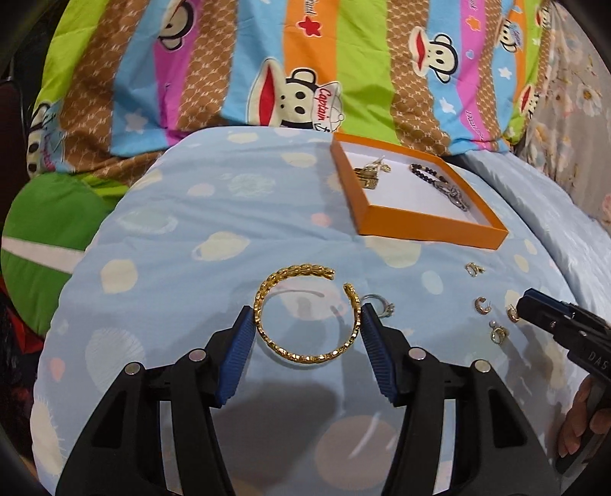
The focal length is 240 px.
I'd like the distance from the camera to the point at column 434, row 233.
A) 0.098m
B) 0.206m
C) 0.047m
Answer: B) 0.206m
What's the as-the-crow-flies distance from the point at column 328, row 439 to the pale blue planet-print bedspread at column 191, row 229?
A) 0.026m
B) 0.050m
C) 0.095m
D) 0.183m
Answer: D) 0.183m
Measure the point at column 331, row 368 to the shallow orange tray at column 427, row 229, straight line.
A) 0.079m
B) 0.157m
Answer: B) 0.157m
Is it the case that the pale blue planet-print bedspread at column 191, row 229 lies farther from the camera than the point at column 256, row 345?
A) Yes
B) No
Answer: A) Yes
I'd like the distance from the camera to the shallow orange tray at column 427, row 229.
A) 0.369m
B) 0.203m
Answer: B) 0.203m
